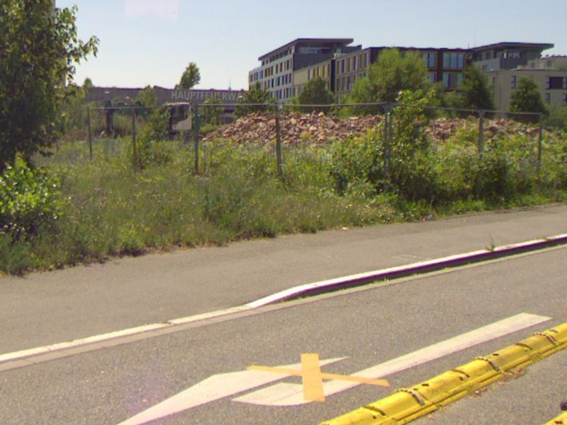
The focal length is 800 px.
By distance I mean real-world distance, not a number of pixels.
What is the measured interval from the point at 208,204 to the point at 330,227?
7.27ft

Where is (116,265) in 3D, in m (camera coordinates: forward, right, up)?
(8.54, -1.79, -0.56)

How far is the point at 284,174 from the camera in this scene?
17290mm

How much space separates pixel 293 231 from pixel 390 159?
4242 mm

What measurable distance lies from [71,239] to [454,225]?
23.3 feet

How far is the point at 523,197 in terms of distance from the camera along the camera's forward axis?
18755 mm

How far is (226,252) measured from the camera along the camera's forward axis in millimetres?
9652

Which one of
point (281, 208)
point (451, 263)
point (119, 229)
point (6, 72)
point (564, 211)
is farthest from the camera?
point (564, 211)

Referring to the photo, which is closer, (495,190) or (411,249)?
(411,249)

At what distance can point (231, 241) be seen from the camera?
1053 centimetres

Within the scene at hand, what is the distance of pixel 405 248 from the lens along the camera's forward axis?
1072 cm

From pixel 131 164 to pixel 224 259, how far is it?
12.4 metres

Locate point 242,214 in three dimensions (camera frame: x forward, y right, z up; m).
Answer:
(11.33, -0.59, -0.03)

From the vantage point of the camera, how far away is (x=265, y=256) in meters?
9.53

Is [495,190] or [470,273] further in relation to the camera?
[495,190]

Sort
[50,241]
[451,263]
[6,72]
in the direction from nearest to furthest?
1. [50,241]
2. [451,263]
3. [6,72]

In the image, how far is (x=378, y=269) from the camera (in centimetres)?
912

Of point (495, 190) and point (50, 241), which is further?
point (495, 190)

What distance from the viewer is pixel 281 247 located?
10.3m

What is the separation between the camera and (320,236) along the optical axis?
11.4m

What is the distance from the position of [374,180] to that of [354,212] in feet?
7.27

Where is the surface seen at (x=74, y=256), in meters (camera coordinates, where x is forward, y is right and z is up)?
(8.42, -2.24, -0.47)

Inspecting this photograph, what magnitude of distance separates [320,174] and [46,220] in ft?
28.9
